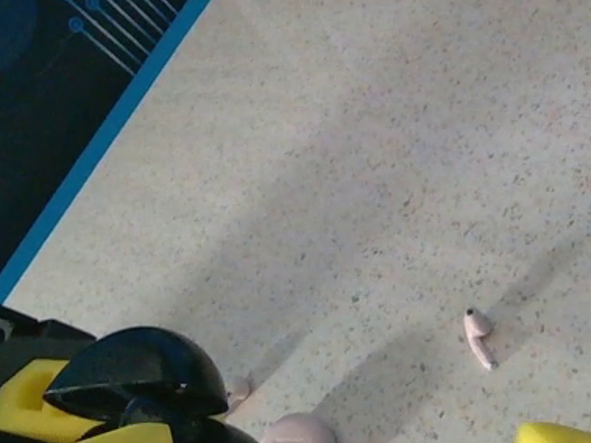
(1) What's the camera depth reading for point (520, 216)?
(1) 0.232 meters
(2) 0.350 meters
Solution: 2
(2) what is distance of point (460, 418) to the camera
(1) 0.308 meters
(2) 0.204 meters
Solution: 1
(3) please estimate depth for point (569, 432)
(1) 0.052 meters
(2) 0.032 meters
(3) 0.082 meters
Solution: 3
